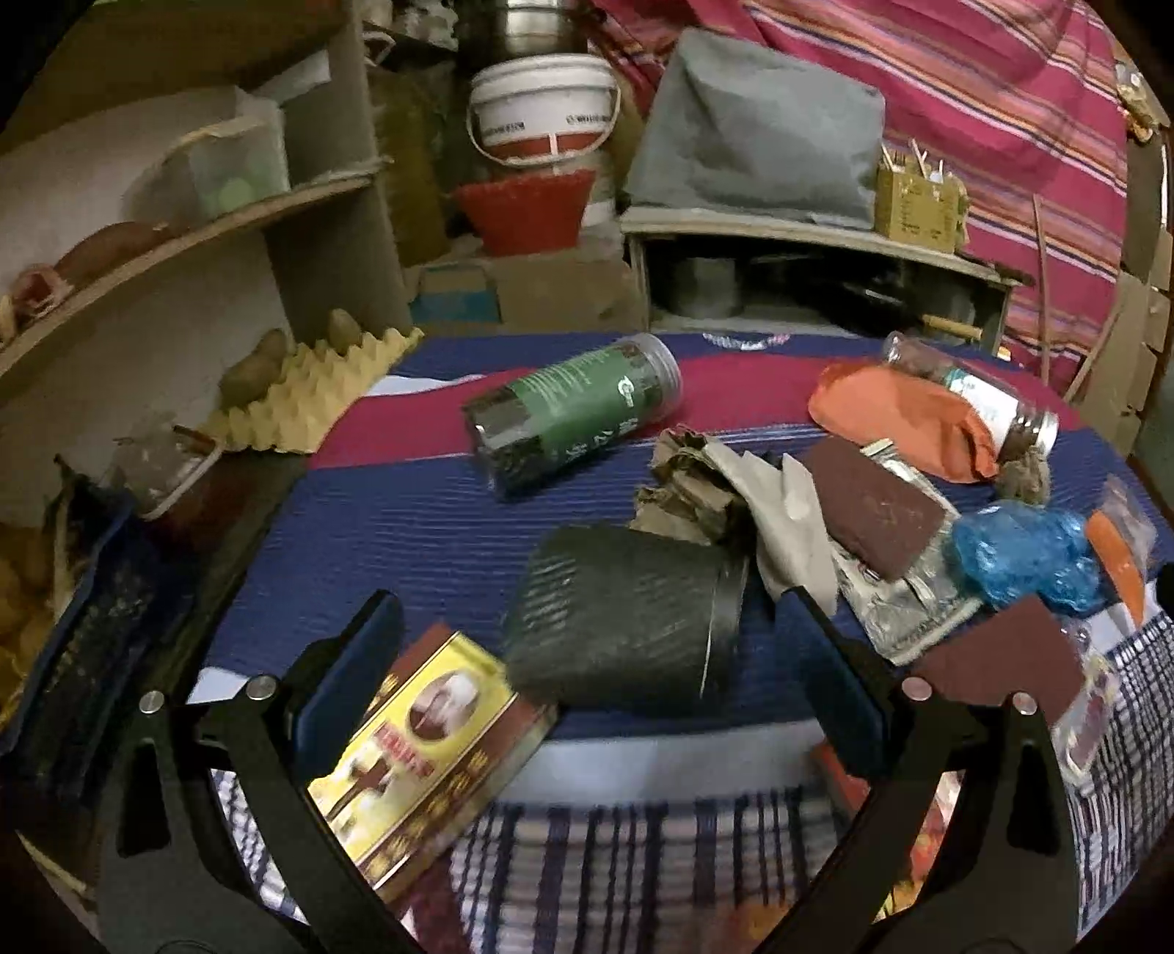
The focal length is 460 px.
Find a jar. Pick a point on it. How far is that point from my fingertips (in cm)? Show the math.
Where the fingertips would meet: pixel (586, 586), depth ≈ 13.1 cm
Jar: pixel (556, 415), depth ≈ 23.8 cm
Forward = object depth - fingertip depth = 23.8 - 13.1 = 10.7 cm
Right of the fingertips ≈ -1.6 cm
Down from the fingertips ≈ -6.2 cm
Total distance = √(forward² + right² + down²) = √(10.7² + (-1.6)² + (-6.2)²) = 12.5 cm
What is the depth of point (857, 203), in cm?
59.3
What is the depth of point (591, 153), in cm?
72.3
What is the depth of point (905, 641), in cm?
14.9
